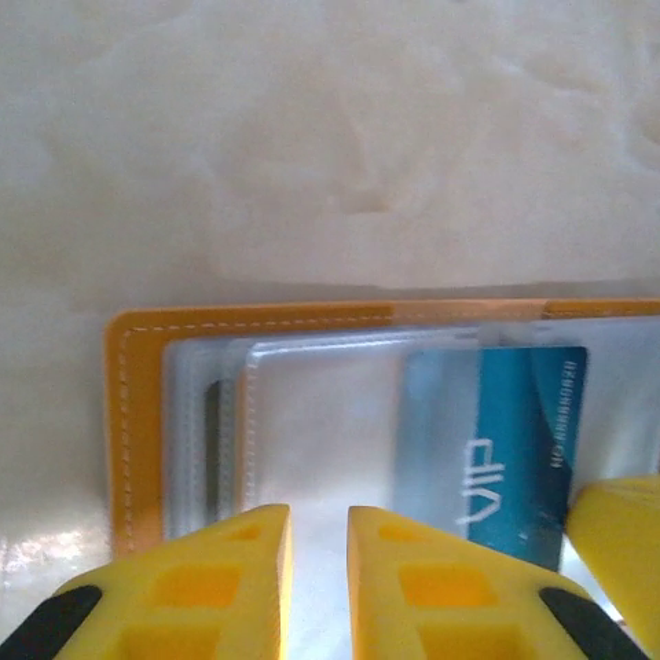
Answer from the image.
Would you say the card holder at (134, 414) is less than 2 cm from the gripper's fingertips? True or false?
False
